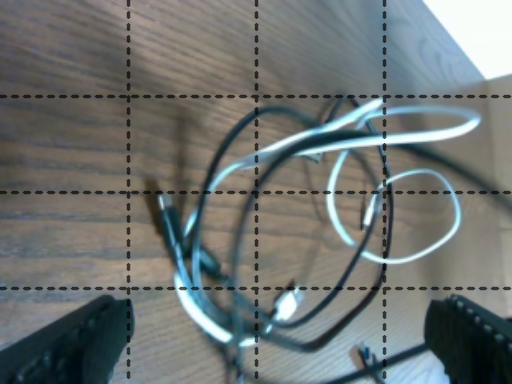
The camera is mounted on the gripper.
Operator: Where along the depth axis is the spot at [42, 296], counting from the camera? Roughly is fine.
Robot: approx. 0.14 m
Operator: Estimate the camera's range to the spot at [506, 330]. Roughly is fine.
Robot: approx. 0.07 m
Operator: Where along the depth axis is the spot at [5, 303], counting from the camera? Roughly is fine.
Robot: approx. 0.13 m
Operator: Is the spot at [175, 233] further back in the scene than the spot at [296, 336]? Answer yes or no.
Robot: no
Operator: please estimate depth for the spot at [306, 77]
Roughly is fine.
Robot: approx. 0.28 m
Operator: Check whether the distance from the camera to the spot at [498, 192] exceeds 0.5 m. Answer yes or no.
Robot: yes
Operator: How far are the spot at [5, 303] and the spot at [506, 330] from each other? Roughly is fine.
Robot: approx. 0.16 m
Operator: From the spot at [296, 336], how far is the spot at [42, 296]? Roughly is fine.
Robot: approx. 0.16 m
